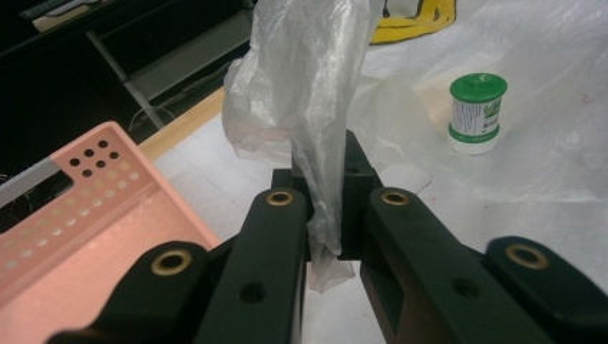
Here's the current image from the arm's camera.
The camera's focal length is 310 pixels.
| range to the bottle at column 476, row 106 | 23.9 cm |
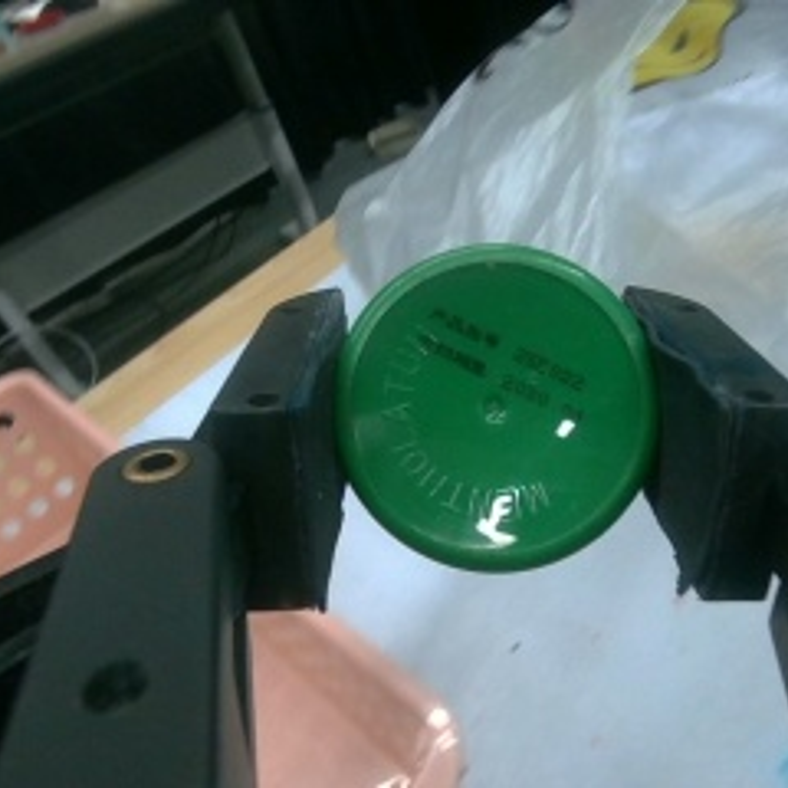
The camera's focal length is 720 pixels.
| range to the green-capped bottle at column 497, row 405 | 9.9 cm |
